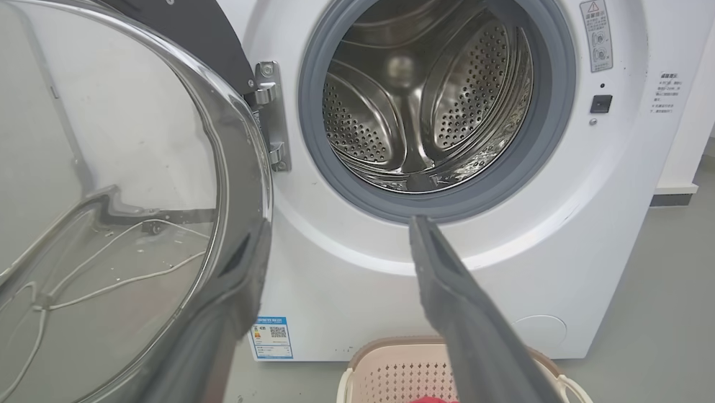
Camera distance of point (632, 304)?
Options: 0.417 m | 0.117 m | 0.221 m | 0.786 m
0.786 m
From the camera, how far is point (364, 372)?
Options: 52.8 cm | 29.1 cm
52.8 cm
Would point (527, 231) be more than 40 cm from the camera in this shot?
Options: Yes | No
Yes
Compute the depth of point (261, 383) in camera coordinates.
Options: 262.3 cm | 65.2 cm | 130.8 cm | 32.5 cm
65.2 cm
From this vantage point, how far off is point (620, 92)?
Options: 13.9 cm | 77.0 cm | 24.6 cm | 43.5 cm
43.5 cm
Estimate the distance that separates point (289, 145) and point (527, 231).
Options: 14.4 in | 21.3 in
14.4 in
